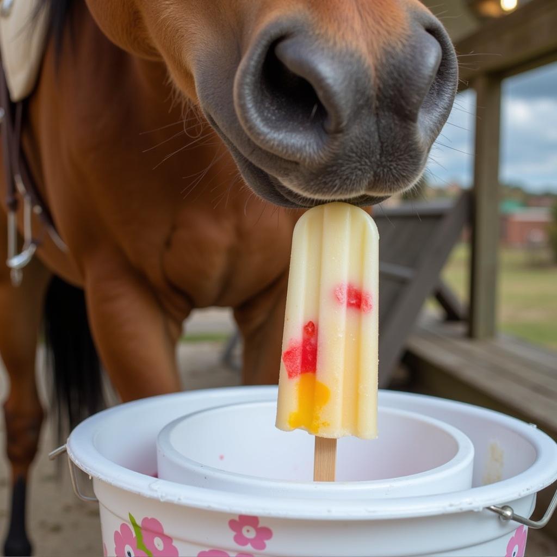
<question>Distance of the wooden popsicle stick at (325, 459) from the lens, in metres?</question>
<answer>Roughly 0.597 metres.</answer>
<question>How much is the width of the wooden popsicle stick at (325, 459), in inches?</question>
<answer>Roughly 0.5 inches.</answer>
